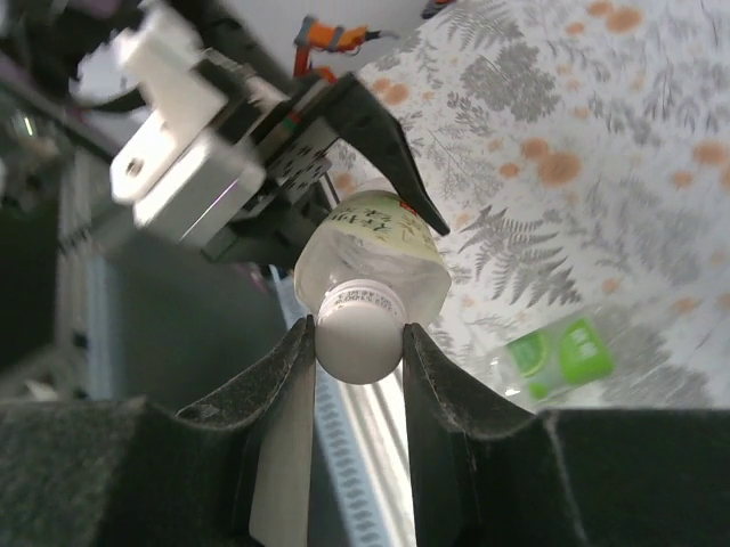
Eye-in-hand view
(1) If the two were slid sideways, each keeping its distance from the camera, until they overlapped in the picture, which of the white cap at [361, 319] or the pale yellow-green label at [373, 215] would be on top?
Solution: the white cap
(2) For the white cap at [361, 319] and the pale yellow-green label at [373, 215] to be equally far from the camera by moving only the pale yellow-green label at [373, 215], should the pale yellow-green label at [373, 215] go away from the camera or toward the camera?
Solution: toward the camera
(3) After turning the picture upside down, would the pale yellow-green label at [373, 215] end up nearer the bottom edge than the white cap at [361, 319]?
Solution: yes
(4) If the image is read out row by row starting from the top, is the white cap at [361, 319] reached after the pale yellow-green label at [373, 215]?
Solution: yes
